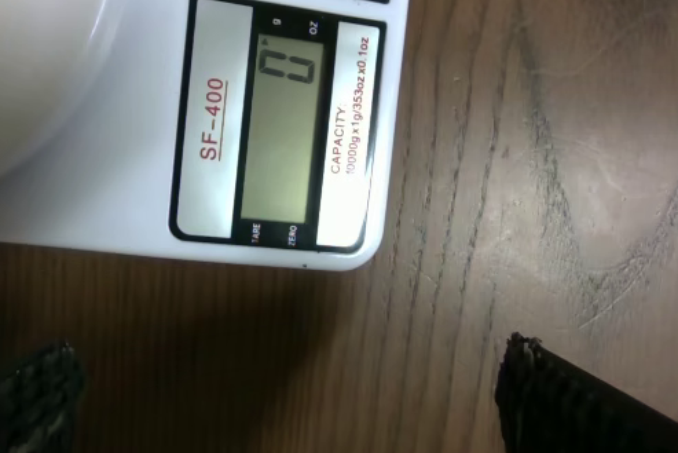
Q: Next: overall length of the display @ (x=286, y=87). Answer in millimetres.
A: 52mm
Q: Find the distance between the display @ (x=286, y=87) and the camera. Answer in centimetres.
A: 12.7cm
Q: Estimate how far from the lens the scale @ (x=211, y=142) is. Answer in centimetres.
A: 12.4cm
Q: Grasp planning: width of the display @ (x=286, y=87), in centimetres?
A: 1.9cm
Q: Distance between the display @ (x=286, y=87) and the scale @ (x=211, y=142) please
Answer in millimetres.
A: 27mm
